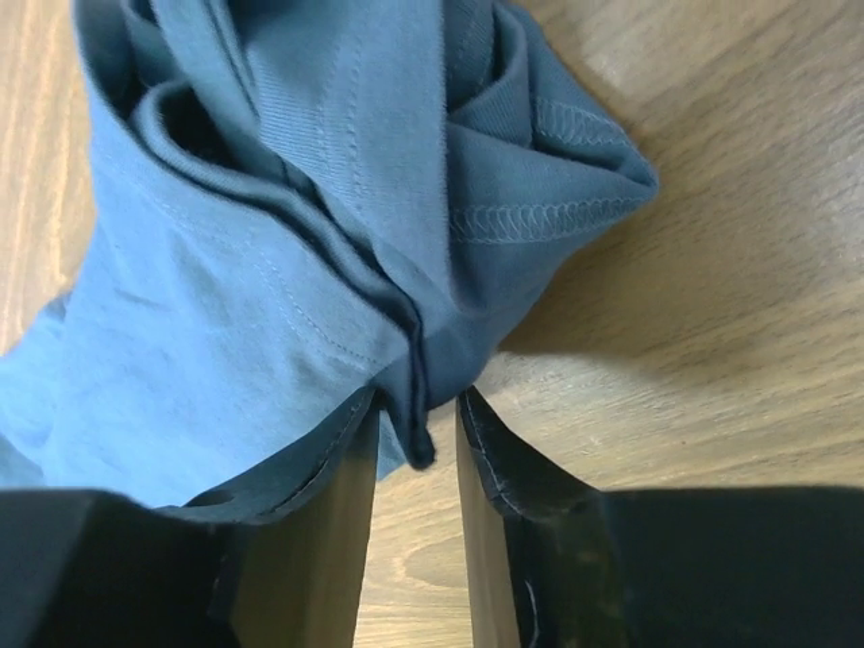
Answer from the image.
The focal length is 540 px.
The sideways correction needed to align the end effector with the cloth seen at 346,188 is 1.2 cm to the left.
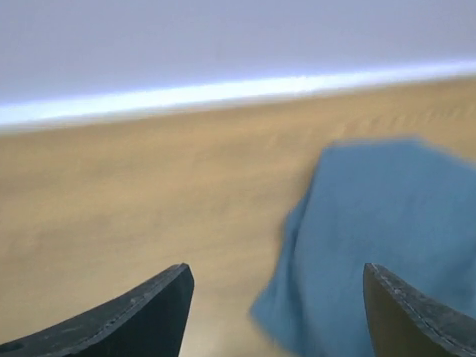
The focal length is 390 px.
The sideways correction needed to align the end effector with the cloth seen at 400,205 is 13.5 cm to the right.
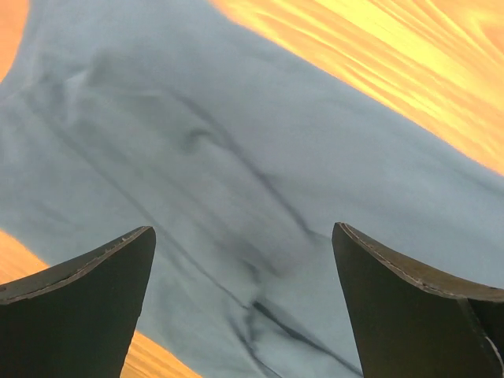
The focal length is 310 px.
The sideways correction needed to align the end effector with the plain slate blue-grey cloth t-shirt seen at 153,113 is 7.3 cm to the left.
